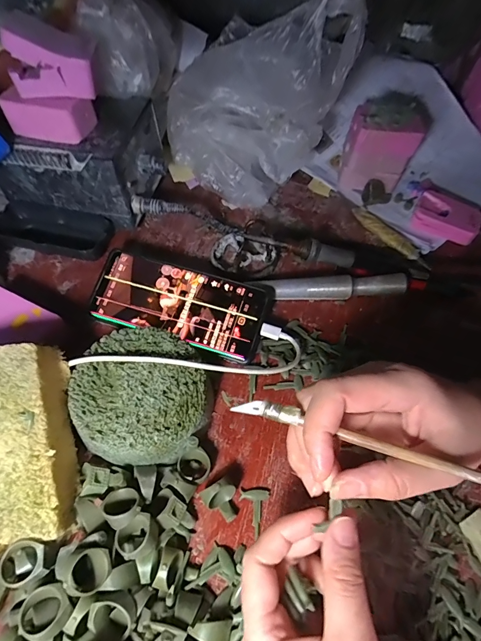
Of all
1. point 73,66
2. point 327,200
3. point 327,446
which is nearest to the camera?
point 327,446

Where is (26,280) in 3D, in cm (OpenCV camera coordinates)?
(-21.5, -3.7, 37.1)

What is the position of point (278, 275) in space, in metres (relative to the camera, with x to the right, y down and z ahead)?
(0.041, -0.045, 0.400)

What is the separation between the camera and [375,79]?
52.0 cm

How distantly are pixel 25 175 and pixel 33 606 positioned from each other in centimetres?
36.7

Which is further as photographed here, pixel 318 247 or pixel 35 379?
pixel 318 247

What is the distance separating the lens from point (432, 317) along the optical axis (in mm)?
380

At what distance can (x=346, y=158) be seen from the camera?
0.454 metres

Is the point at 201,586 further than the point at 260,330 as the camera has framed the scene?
No

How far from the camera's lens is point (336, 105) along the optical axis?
51.5cm

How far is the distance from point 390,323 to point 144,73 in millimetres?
356

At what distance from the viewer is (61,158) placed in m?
0.354

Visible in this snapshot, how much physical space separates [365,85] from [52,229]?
0.438 metres

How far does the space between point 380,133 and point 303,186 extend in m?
0.102

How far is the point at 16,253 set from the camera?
0.392m

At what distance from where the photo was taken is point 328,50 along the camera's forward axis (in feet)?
1.241

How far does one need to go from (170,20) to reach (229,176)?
0.238m

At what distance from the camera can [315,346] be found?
1.128 feet

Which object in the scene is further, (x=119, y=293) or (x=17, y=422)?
(x=119, y=293)

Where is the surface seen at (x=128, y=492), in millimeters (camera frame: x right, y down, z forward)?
(-79, 122, 245)

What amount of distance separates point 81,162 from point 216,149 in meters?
0.138

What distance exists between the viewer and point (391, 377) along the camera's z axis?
18.9cm

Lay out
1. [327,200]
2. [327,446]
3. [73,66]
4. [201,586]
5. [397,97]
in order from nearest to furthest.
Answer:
[327,446] → [201,586] → [73,66] → [327,200] → [397,97]
